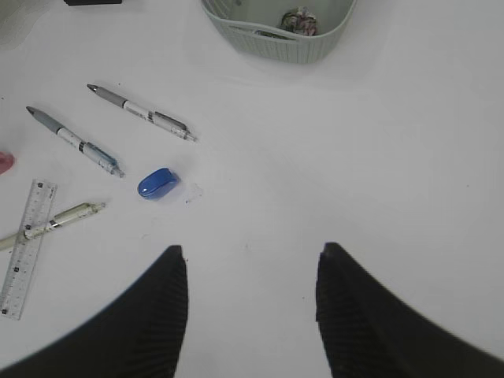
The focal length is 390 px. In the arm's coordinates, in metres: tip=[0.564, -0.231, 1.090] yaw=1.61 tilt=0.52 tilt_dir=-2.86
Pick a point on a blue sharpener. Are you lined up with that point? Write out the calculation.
Blue sharpener: pixel (158, 181)
Where the gripper would land: (282, 216)
Error right in the picture: about -0.130 m
Error up in the picture: about 0.039 m
Picture right, in the arm's axes = (cos(yaw), sin(yaw)) = (cos(1.61), sin(1.61)) = (-0.039, 0.999)
Picture up, in the arm's axes = (-sin(yaw), cos(yaw)) = (-0.999, -0.039)
Move = error right * picture right + error up * picture up = -0.130 * (-0.039, 0.999) + 0.039 * (-0.999, -0.039) = (-0.034, -0.131) m
Goal = tip + move = (0.564, -0.231) + (-0.034, -0.131) = (0.530, -0.362) m
Distance to move = sqrt((-0.034)^2 + (-0.131)^2) = 0.135 m
Lined up (within 0.02 m)? 0.135 >= 0.02, so no
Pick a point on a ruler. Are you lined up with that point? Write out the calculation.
Ruler: pixel (22, 252)
Where the gripper would land: (282, 216)
Error right in the picture: about -0.298 m
Error up in the picture: about -0.038 m
Picture right, in the arm's axes = (cos(yaw), sin(yaw)) = (cos(1.61), sin(1.61)) = (-0.039, 0.999)
Picture up, in the arm's axes = (-sin(yaw), cos(yaw)) = (-0.999, -0.039)
Move = error right * picture right + error up * picture up = -0.298 * (-0.039, 0.999) + (-0.038) * (-0.999, -0.039) = (0.050, -0.296) m
Goal = tip + move = (0.564, -0.231) + (0.050, -0.296) = (0.614, -0.527) m
Distance to move = sqrt(0.050^2 + (-0.296)^2) = 0.300 m
Lined up (within 0.02 m)? 0.300 >= 0.02, so no
